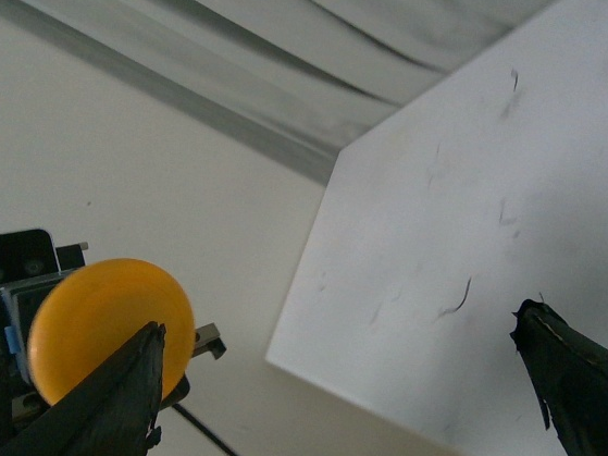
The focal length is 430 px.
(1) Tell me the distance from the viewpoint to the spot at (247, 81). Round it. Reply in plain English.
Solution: Measured from the camera, the spot at (247, 81) is 29 inches away.
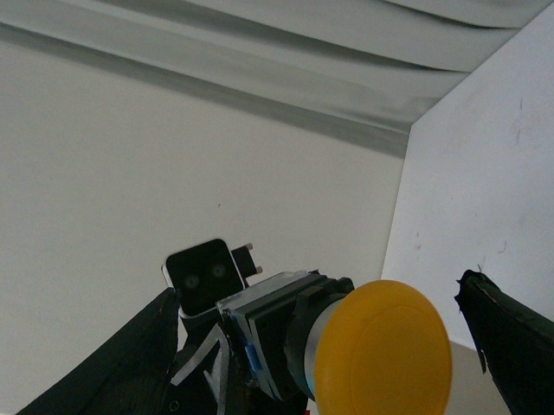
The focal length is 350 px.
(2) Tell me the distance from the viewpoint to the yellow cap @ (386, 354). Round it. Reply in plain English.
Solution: Measured from the camera, the yellow cap @ (386, 354) is 3 inches away.
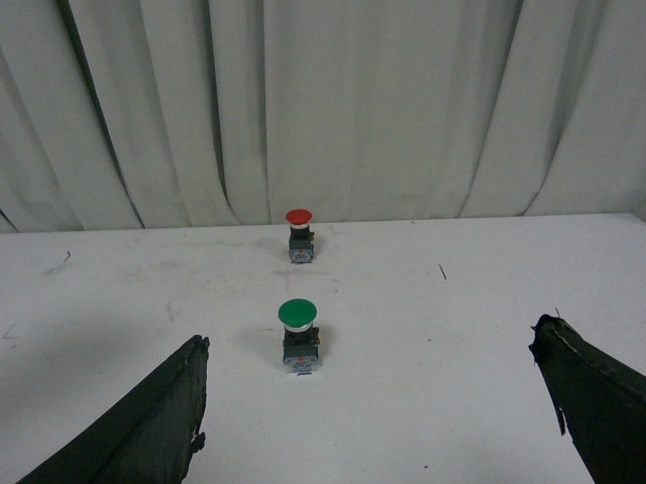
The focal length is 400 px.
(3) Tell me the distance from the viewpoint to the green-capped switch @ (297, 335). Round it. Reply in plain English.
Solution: Measured from the camera, the green-capped switch @ (297, 335) is 15 inches away.
